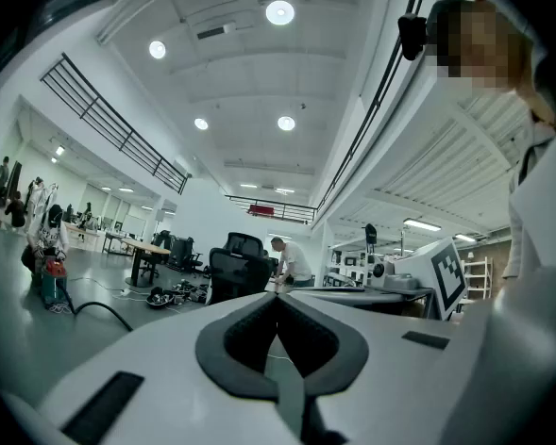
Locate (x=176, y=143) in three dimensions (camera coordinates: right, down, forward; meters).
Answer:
(-4.184, -3.296, 4.741)

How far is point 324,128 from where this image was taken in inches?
167.70

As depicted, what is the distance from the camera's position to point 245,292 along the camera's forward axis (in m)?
1.036

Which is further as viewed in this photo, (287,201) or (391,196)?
(287,201)

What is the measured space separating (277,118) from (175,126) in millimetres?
3913

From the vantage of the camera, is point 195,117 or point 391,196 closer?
point 391,196

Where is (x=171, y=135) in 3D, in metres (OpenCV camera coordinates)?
(-4.186, -3.461, 4.304)

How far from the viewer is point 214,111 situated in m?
4.228

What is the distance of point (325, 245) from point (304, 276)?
1402mm

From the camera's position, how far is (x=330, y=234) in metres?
3.744

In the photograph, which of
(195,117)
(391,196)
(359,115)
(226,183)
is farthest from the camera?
(226,183)

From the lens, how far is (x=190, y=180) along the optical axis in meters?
5.461

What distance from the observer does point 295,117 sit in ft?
13.400

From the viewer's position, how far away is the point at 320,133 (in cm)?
450.7

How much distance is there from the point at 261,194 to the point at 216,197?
15.252ft

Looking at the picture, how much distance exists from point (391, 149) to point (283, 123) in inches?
138.55

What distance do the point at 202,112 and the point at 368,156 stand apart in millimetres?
5881

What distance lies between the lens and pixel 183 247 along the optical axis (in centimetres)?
401.4

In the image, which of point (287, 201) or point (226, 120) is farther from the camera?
point (287, 201)

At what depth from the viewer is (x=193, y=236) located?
470.0 cm

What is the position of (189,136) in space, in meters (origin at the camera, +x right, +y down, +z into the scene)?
(-3.769, -3.703, 4.950)

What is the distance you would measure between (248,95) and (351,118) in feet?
10.305

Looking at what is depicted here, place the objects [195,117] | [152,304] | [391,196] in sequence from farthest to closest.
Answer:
[195,117]
[391,196]
[152,304]
